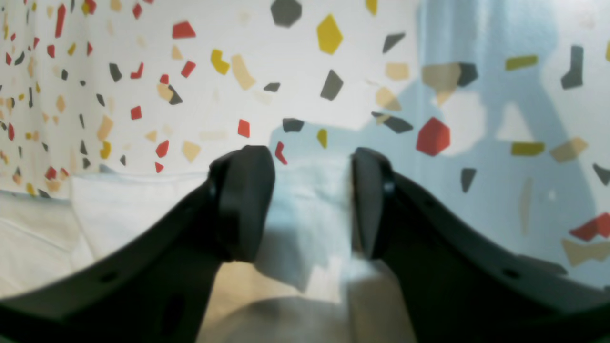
estimated depth of pixel (167, 232)	7 cm.
Distance (pixel (167, 232), pixel (600, 259))	15 cm.
straight-line distance pixel (516, 287) to pixel (115, 267)	8 cm.
pixel (115, 267) depth	6 cm.
